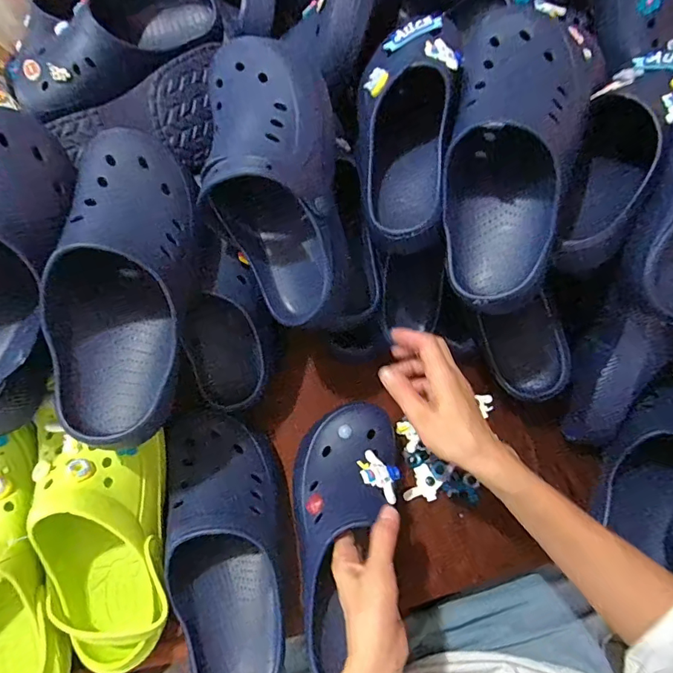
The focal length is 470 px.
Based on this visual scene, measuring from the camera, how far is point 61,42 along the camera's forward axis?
0.540m

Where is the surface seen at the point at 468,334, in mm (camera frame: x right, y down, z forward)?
(170, -3, 596)

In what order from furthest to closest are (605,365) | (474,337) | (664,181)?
1. (474,337)
2. (605,365)
3. (664,181)

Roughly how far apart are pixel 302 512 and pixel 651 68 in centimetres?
59.8

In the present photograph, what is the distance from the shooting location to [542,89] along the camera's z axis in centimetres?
42.0

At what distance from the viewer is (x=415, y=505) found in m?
0.530

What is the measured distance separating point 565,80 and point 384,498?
0.427m

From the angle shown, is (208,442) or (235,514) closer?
(235,514)

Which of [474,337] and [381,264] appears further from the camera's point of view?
[474,337]

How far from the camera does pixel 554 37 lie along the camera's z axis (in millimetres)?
431

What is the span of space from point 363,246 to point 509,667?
0.497m

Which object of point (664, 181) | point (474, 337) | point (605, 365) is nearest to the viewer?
point (664, 181)

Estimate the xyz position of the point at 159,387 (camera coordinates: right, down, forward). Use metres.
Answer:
(-0.156, 0.045, 0.410)

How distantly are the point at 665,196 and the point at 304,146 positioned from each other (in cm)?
33.5

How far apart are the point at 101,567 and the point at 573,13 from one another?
98.2 cm

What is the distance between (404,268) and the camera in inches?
22.43

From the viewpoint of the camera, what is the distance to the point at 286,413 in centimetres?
57.6

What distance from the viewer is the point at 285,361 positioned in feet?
1.944

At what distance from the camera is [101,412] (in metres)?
0.404

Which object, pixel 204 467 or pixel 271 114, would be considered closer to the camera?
pixel 271 114

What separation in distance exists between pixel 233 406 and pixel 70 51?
44.6 cm

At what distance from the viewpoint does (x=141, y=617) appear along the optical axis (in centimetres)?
45.1

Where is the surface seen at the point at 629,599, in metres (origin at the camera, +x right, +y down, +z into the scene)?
(0.234, 0.210, 0.365)
